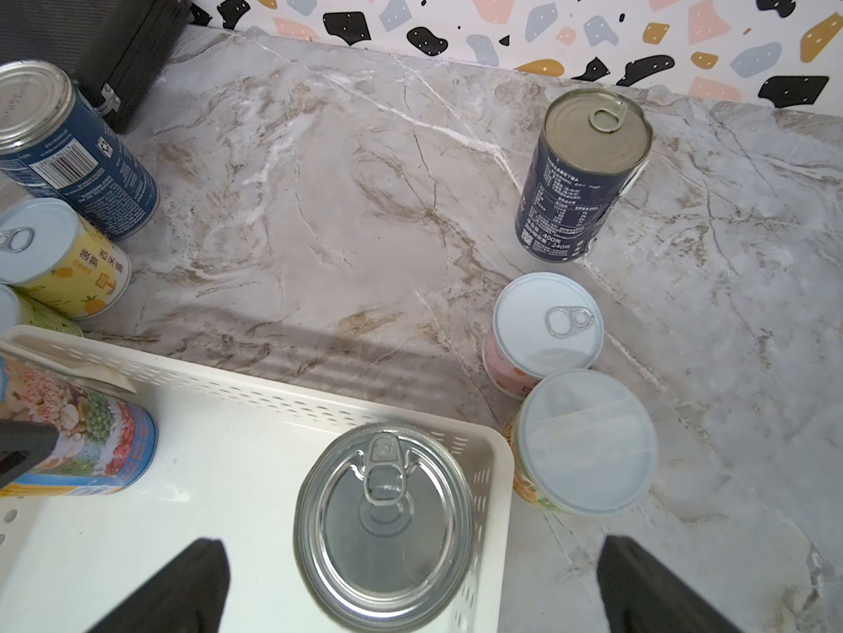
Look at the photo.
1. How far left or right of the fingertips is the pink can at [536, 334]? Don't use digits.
right by eight centimetres
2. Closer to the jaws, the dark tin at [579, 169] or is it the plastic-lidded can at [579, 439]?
the plastic-lidded can
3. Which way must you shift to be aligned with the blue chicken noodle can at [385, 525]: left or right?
left
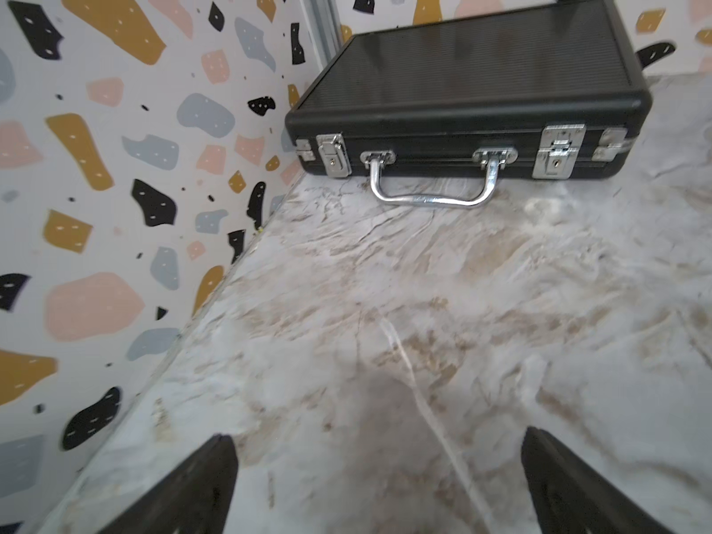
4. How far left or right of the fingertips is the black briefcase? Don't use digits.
right by seven centimetres
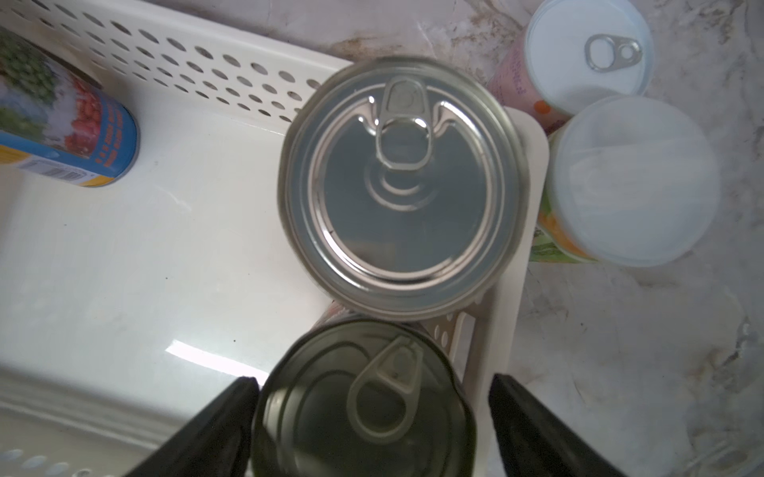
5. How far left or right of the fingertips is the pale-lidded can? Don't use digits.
right by eleven centimetres
